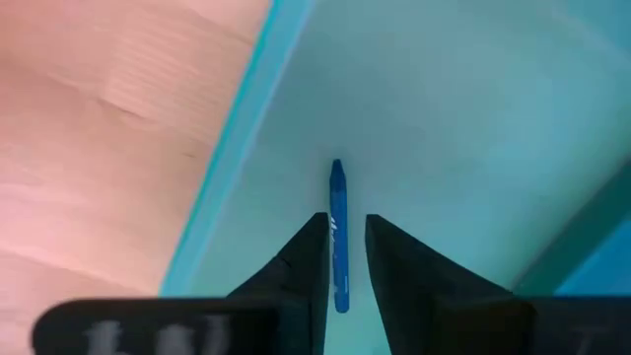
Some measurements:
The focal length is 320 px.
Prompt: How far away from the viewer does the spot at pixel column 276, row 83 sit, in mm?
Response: 139 mm, roughly.

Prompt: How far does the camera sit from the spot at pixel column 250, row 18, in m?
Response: It's roughly 0.130 m from the lens.

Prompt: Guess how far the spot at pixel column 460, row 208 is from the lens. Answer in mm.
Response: About 166 mm from the camera.

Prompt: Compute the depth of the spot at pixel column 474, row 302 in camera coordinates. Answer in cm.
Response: Looks like 5.5 cm.

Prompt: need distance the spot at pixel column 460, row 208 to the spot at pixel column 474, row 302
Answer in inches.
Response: Around 4.8 in, point to point.

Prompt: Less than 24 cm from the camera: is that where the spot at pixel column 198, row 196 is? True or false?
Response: true

